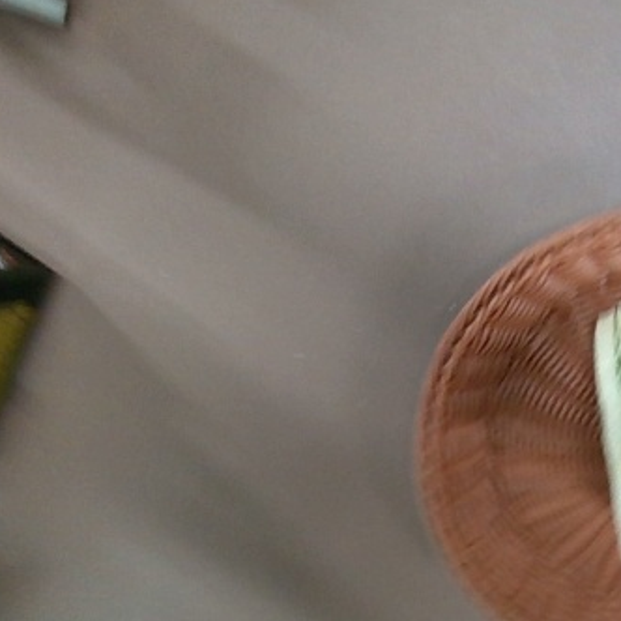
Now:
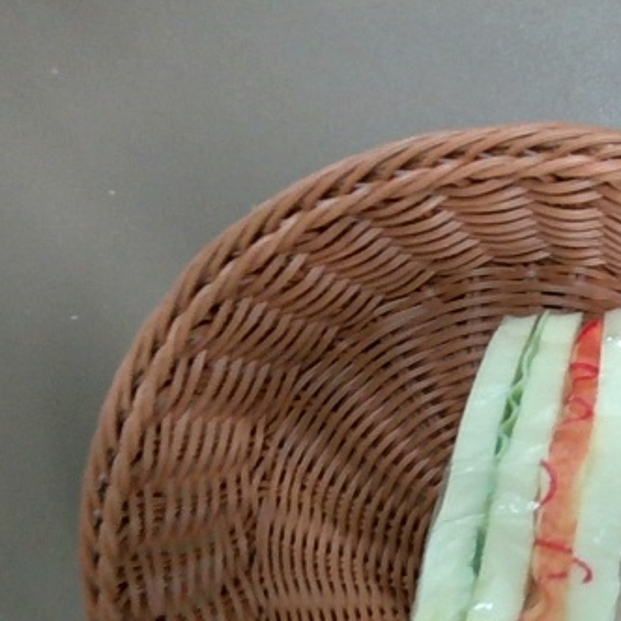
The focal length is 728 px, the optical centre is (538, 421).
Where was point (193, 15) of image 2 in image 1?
[372, 219]
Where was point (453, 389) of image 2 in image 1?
[581, 366]
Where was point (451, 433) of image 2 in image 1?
[588, 390]
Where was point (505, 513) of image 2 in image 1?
out of view
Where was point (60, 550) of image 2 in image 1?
[392, 533]
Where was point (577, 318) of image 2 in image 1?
out of view
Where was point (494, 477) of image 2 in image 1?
out of view
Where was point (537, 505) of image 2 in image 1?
out of view
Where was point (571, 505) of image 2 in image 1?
out of view
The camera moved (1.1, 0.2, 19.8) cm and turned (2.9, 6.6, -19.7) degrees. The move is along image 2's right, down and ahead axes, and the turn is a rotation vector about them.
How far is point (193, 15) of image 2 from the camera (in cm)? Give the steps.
Same point in image 1: (372, 219)
Lens distortion: small
With the camera's turn undone = (372, 219) rotated by (-2.9, -6.6, 19.7) degrees = (360, 194)
Disparity in y = 194 - 15 = 179 px
Pixels from centre = 194 - 421 = -227 px
Depth = (focal length × move down - pixels from centre × move ahead) / disparity = (728 × 0.2 - (-227) × 19.8) / 179 = (145.6 - (-4494.6)) / 179 = 4640.2 / 179 = 25.9 cm
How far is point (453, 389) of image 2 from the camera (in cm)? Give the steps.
Same point in image 1: (581, 366)
Lens distortion: small
With the camera's turn undone = (581, 366) rotated by (-2.9, -6.6, 19.7) degrees = (508, 406)
Disparity in x = 508 - 453 = 55 px
Pixels from centre = 508 - 538 = -30 px
Depth = (focal length × move right - pixels from centre × move ahead) / disparity = (728 × 1.1 - (-30) × 19.8) / 55 = (800.8 - (-594)) / 55 = 1394.8 / 55 = 25.4 cm
